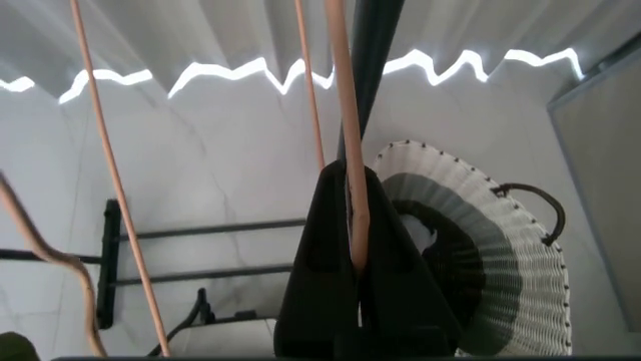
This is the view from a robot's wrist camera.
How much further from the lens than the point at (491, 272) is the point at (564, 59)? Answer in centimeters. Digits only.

37.6

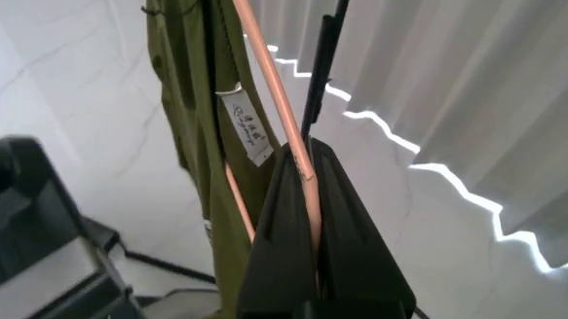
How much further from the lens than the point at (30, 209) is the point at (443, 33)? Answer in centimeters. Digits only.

75.3

